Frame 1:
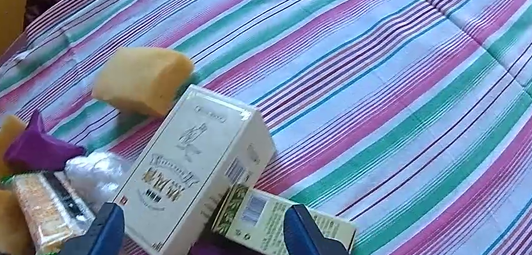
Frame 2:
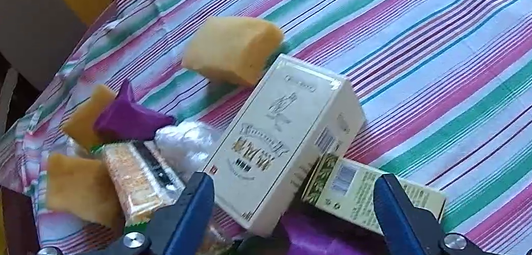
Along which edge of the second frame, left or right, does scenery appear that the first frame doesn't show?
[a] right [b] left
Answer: b
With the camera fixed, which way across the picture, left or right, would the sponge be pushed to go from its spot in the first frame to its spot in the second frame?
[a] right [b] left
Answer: a
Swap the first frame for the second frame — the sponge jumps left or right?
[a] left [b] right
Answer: b
